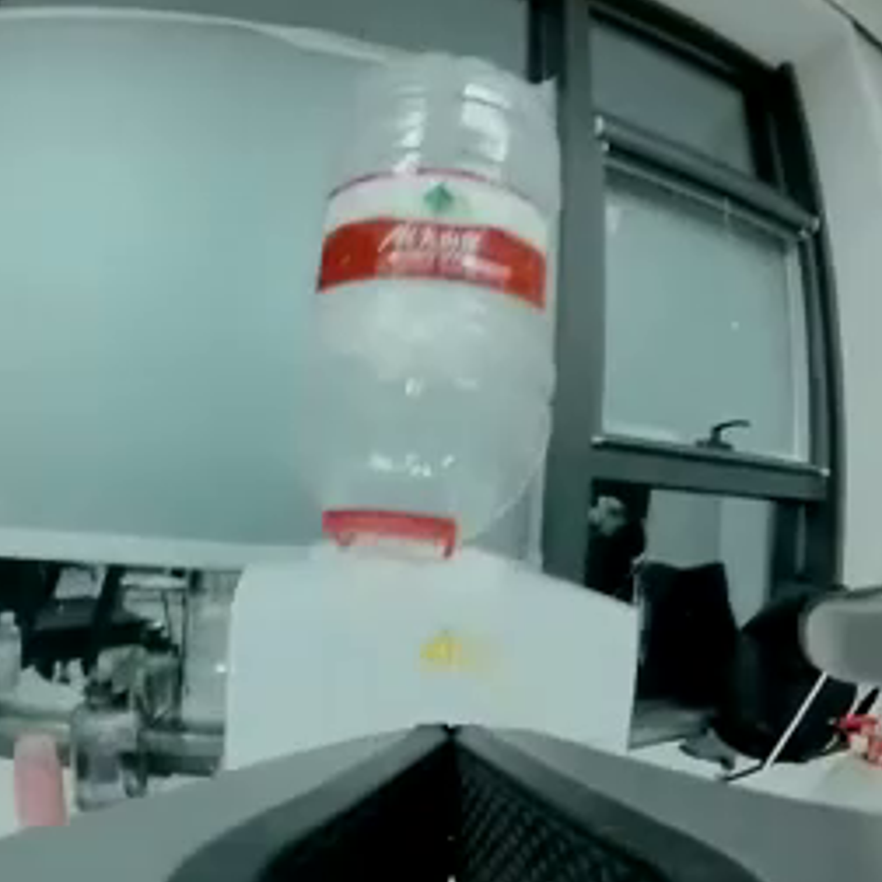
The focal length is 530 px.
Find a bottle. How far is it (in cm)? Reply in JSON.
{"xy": [435, 351], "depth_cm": 38.5}
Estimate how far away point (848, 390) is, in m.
1.275
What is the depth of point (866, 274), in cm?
121.4
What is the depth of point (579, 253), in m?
1.078
